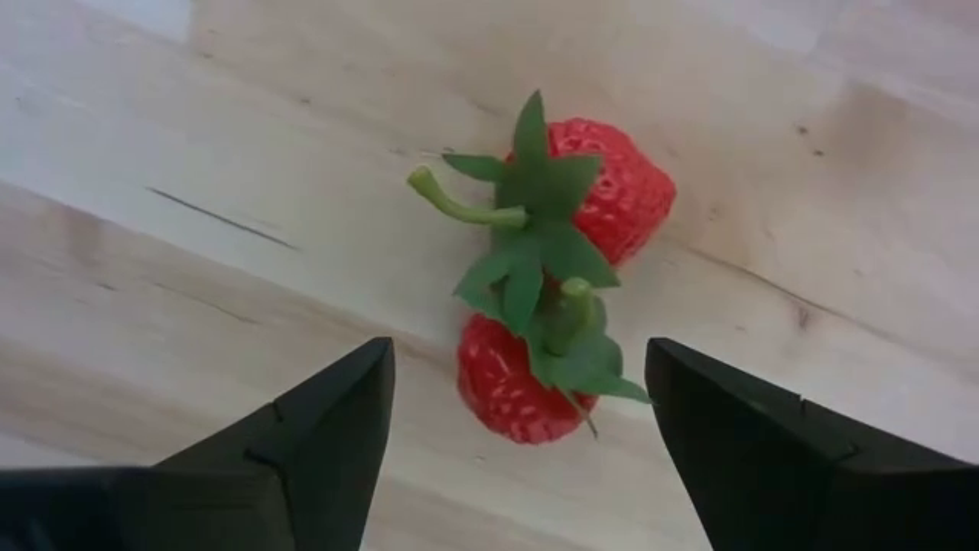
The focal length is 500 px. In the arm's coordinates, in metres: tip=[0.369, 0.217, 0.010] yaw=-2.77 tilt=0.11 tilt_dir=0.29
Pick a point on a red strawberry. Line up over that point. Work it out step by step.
Red strawberry: at (522, 410)
Spot straight below the gripper: (535, 355)
Gap right in the picture ≈ -0.002 m
Gap up in the picture ≈ -0.005 m
Picture right, in the arm's axes = (cos(yaw), sin(yaw)) = (cos(-2.77), sin(-2.77)) = (-0.932, -0.363)
Picture up, in the arm's axes = (-sin(yaw), cos(yaw)) = (0.363, -0.932)
Move = gap right × picture right + gap up × picture up = -0.002 × (-0.932, -0.363) + (-0.005) × (0.363, -0.932) = (0.000, 0.005) m
Goal = tip + move = (0.369, 0.217) + (0.000, 0.005) = (0.369, 0.222) m
Distance to move = √(0.000² + 0.005²) = 0.005 m
Lined up to begin with (within 0.02 m)? 0.005 < 0.02, so yes
